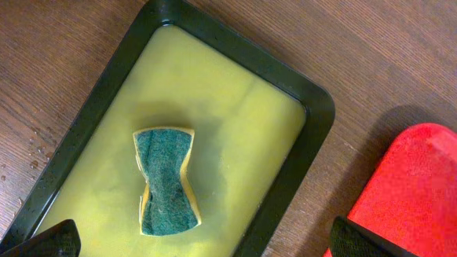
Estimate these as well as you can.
lateral gap to the sponge at (x=164, y=182): 3 cm left.
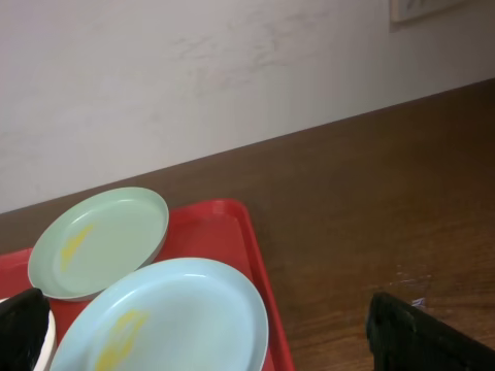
lateral gap to the blue plate at (x=172, y=319): 3 cm left.
